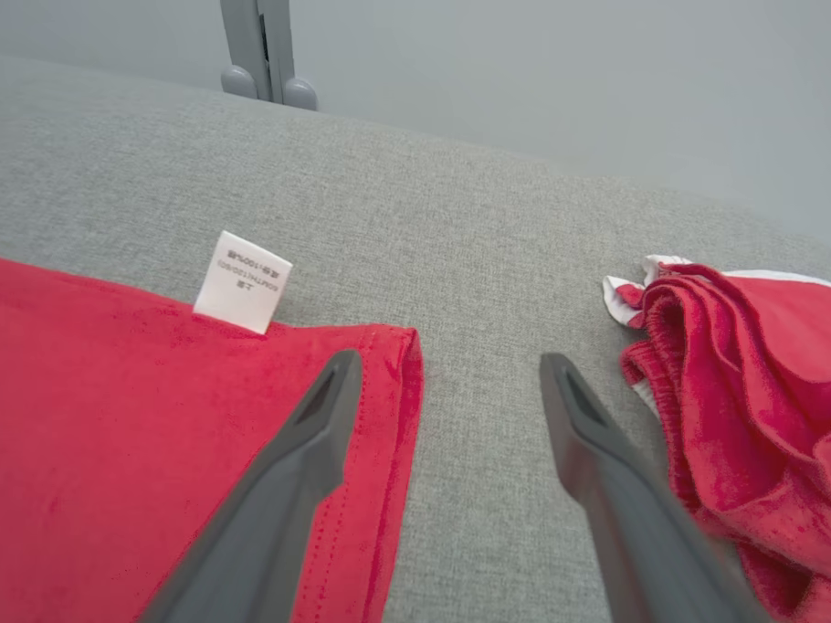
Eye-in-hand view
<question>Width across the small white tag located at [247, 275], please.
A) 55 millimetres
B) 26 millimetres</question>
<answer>B</answer>
